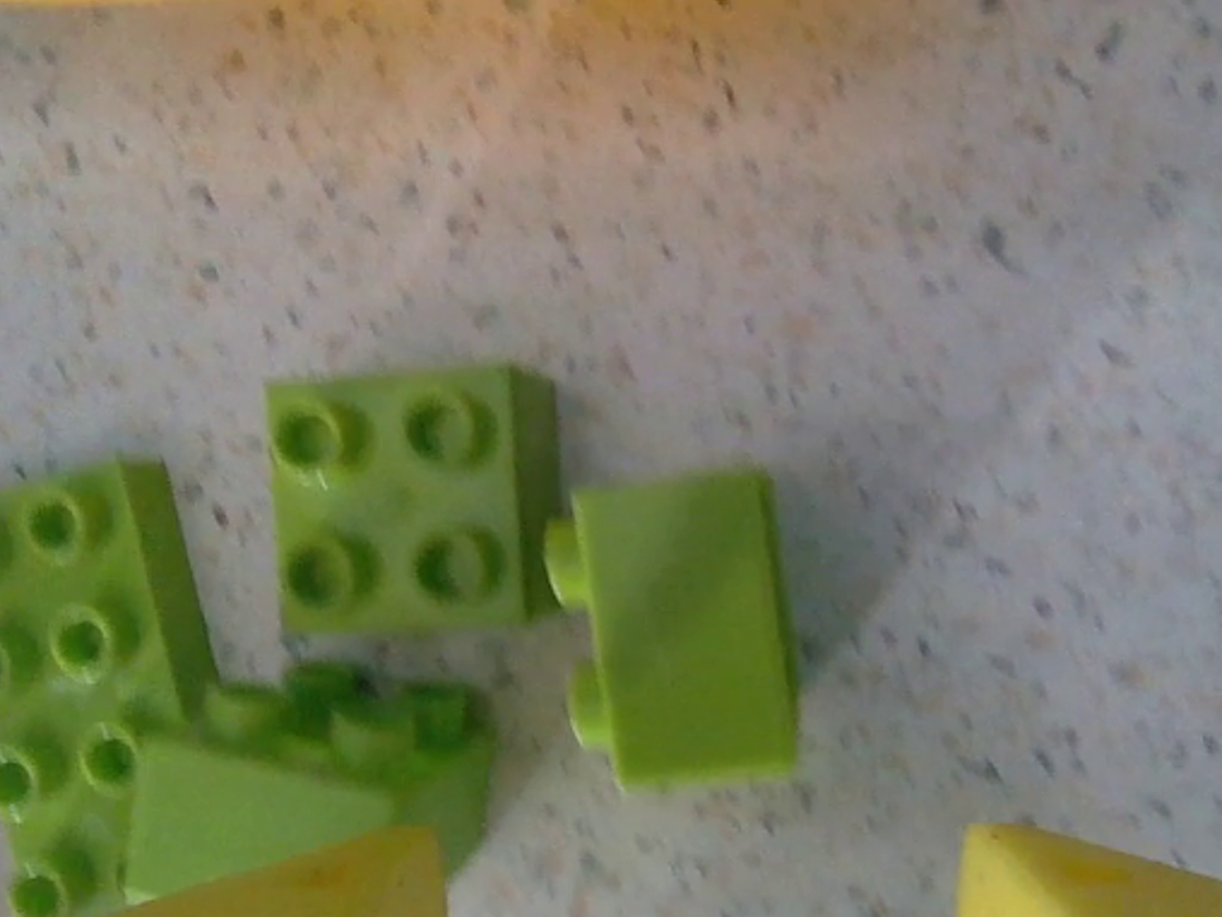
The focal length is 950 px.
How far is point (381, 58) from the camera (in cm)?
13.0
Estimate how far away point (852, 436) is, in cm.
12.4
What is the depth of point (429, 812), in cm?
11.0
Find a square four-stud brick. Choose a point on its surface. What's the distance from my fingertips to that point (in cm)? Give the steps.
Where the fingertips would meet: pixel (698, 874), depth ~ 9.3 cm
Square four-stud brick: pixel (414, 497), depth ~ 11.1 cm
Forward = object depth - fingertip depth = 11.1 - 9.3 = 1.8 cm
Right of the fingertips ~ -3.3 cm
Down from the fingertips ~ -3.8 cm
Distance = sqrt(forward**2 + right**2 + down**2) = sqrt(1.8**2 + (-3.3)**2 + (-3.8)**2) = 5.3 cm
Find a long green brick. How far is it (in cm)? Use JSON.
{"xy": [56, 660], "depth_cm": 13.0}
